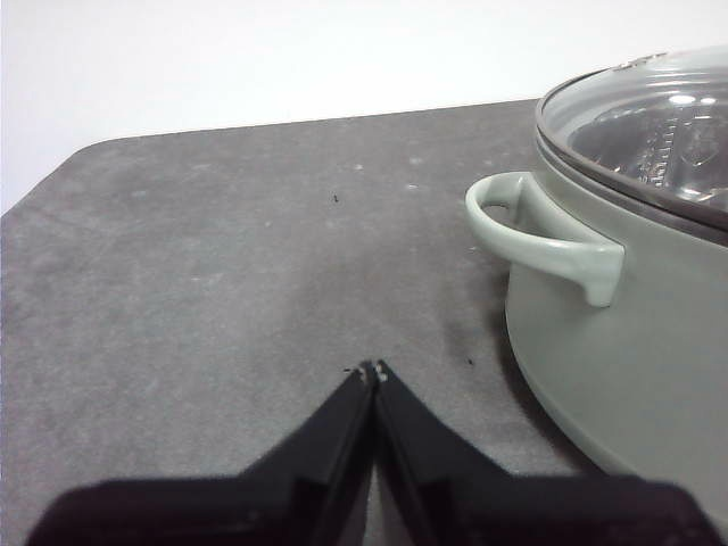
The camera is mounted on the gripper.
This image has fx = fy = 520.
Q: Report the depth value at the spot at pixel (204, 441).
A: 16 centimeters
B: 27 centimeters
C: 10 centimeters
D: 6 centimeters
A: B: 27 centimeters
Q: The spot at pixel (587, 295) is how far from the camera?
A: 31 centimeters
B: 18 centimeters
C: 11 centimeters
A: B: 18 centimeters
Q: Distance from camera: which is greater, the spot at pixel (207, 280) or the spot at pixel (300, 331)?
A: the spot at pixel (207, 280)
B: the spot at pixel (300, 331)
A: A: the spot at pixel (207, 280)
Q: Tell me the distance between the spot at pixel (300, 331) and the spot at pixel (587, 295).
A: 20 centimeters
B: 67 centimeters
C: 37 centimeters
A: A: 20 centimeters
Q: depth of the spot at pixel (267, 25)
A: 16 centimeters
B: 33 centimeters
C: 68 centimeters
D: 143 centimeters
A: C: 68 centimeters
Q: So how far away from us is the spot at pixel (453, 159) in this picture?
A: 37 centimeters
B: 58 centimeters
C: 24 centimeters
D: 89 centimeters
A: B: 58 centimeters
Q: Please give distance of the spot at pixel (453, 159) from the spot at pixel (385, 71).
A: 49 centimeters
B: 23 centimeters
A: B: 23 centimeters
